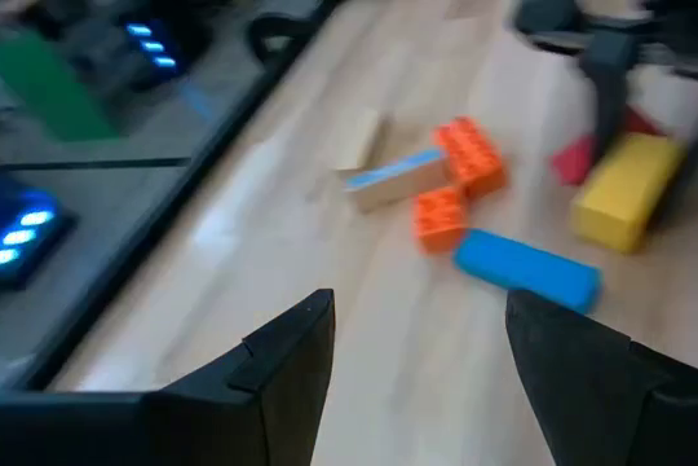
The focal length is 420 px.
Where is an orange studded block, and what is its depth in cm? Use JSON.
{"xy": [438, 205], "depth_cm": 27.1}
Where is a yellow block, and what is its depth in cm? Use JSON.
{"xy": [614, 202], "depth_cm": 21.5}
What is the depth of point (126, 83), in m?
3.26
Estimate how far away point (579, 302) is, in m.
0.20
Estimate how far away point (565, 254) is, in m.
0.24
